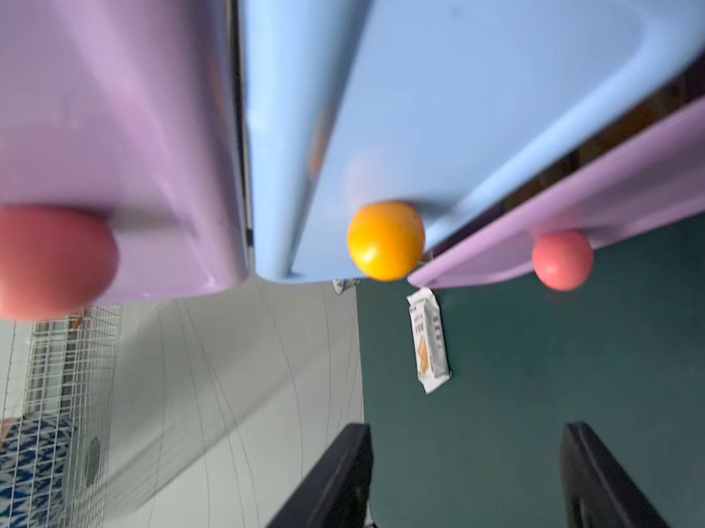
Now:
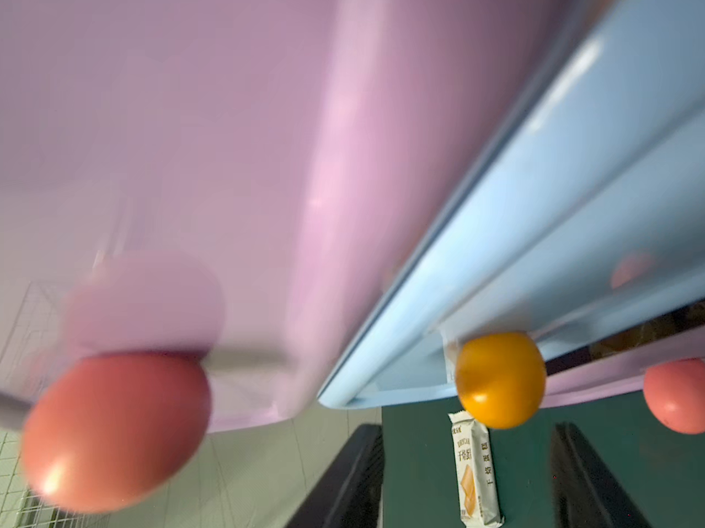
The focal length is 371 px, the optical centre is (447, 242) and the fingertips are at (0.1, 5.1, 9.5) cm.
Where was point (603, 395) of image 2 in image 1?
[518, 273]
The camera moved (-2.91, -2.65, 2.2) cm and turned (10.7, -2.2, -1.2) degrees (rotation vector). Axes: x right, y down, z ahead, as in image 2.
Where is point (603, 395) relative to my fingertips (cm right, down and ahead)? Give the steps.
Match in image 1: (518, 273)
Lens distortion: small, but non-square pixels can throw off triangulation
Estimated depth ≈ 19.7 cm
Right of the camera ≈ 8.2 cm
Down from the camera ≈ 7.6 cm
Offset = (right, down, depth) - fingertips = (8.2, 7.6, 19.7) - (0.1, 5.1, 9.5) = (8.1, 2.5, 10.2) cm
Between the fingers? no
